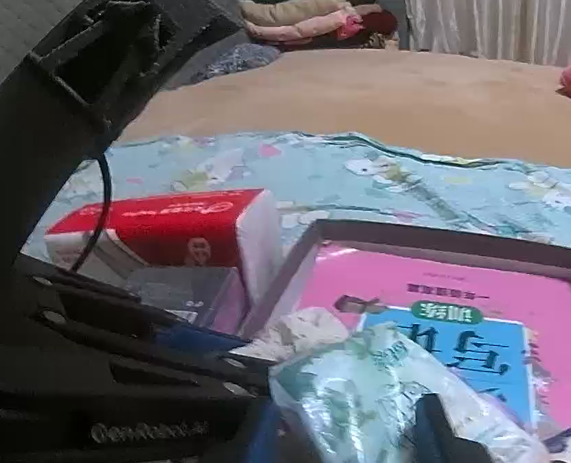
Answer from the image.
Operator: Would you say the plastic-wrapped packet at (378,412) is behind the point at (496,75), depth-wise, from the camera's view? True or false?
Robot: false
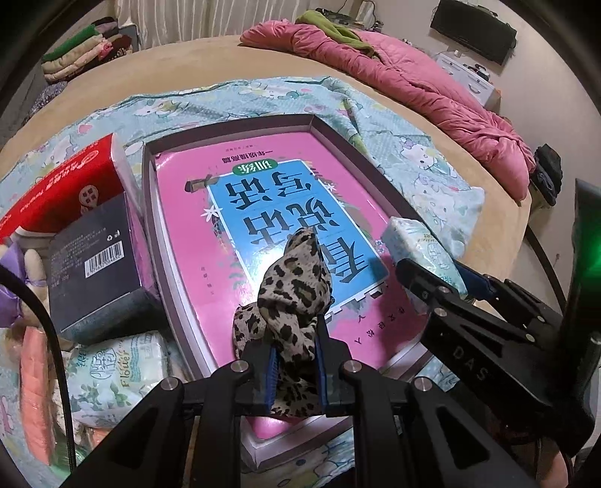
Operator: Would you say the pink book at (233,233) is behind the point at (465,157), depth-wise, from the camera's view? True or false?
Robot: false
